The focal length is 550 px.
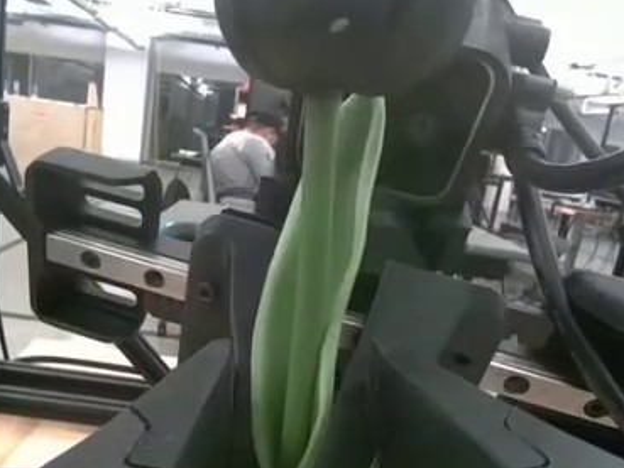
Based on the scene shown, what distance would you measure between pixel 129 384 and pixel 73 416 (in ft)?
0.215

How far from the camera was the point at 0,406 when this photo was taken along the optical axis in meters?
0.492

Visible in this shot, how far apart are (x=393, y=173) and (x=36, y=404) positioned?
48.5 cm

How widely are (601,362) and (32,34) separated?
18.707 ft

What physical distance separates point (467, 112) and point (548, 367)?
6.9 cm

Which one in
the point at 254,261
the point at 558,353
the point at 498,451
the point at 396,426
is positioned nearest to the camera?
the point at 498,451

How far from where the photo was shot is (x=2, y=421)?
0.481m

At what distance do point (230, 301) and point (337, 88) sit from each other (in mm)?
58

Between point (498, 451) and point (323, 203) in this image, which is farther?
point (323, 203)

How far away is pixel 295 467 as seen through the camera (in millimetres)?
97

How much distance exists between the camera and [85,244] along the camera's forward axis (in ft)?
0.495

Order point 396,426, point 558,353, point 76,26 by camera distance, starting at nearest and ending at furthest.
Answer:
point 396,426 < point 558,353 < point 76,26

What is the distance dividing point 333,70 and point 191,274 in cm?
6.3

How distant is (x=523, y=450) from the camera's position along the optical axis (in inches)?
2.56

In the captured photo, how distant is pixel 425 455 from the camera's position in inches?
3.18

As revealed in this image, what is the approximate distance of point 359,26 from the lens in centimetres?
8.8

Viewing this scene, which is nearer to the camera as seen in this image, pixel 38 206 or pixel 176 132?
pixel 38 206

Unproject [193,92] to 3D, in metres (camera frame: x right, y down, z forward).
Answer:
(-1.058, -1.255, 4.849)

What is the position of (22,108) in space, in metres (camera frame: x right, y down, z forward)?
(-2.713, -1.180, 4.930)

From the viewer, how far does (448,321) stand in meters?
0.124

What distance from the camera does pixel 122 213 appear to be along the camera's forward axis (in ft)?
0.522

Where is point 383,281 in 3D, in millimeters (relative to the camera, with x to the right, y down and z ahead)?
(16, 11, 126)

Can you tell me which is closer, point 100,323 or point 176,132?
point 100,323
